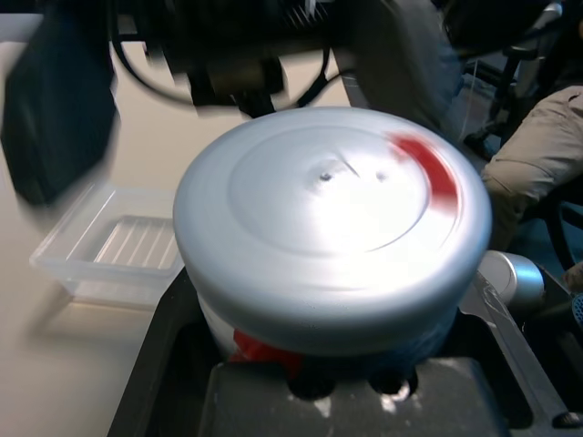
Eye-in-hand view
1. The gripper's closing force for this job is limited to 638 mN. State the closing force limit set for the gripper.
The gripper's closing force is limited to 638 mN.
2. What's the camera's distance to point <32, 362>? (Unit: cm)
21.9 centimetres
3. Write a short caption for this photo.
A rounded silver-white object with a red mark fills the view above a black holder, with a clear plastic tray on the table behind it.
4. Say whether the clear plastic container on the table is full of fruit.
No, it isn't.
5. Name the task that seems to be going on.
Handling a rounded silvery object
